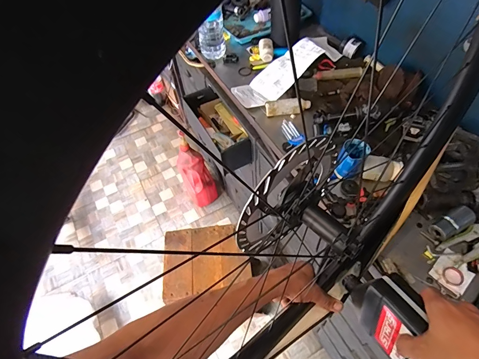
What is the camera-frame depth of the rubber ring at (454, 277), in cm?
59.0
